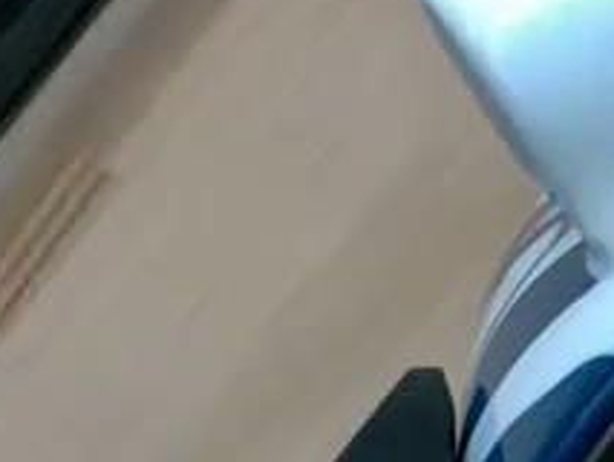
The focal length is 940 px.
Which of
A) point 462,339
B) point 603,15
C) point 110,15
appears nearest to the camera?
point 603,15

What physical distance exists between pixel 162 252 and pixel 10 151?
0.056 metres

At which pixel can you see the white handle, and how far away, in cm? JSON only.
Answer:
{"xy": [586, 30], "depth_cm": 7.6}

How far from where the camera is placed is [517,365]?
8.6cm

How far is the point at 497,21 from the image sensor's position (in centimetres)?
7.8

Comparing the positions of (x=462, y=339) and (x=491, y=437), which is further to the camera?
(x=462, y=339)

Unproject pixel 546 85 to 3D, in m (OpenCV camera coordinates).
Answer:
(0.020, -0.012, 0.077)

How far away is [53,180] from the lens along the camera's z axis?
224 millimetres

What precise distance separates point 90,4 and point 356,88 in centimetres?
7.3

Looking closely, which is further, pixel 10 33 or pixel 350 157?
pixel 10 33

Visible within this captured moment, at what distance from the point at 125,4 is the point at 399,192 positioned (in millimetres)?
83

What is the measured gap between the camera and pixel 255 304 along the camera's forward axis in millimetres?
198

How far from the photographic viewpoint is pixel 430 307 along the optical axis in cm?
19.3

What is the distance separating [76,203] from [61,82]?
0.033m

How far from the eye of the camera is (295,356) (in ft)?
0.645

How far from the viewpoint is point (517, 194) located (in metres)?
0.192

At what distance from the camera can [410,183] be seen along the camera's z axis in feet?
0.637

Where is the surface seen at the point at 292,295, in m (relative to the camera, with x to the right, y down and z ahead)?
(-0.003, 0.014, 0.197)
